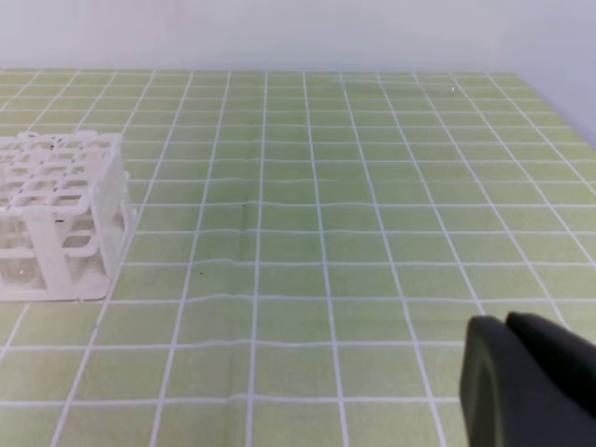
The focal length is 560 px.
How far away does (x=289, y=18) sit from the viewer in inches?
27.82

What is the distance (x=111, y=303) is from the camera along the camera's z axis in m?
0.353

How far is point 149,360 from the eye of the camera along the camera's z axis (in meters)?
0.314

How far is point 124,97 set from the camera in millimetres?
649

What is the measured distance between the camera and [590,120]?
2.578 ft

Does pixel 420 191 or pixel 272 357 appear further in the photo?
pixel 420 191

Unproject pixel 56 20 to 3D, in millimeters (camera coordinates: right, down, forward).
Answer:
(-285, -270, 702)

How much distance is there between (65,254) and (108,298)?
0.040 metres

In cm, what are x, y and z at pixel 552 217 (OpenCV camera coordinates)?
(20.8, -1.8, 45.0)

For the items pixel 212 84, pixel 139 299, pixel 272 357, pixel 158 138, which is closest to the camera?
pixel 272 357

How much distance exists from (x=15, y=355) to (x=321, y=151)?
326 mm

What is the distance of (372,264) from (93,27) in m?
0.518

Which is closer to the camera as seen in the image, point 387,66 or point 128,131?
point 128,131

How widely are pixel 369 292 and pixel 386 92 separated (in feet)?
1.245

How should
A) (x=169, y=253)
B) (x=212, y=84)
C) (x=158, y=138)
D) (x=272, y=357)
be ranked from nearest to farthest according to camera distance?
(x=272, y=357)
(x=169, y=253)
(x=158, y=138)
(x=212, y=84)

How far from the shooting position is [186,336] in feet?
1.082

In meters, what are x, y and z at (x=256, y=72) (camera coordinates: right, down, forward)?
(-0.041, -0.216, 0.731)

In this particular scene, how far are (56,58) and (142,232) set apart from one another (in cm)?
42.8

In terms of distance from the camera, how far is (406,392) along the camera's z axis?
299mm

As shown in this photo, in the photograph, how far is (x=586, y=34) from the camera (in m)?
0.722

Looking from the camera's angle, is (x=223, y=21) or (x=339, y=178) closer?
(x=339, y=178)

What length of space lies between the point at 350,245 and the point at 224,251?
9.1cm

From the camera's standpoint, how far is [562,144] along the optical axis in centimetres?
56.5
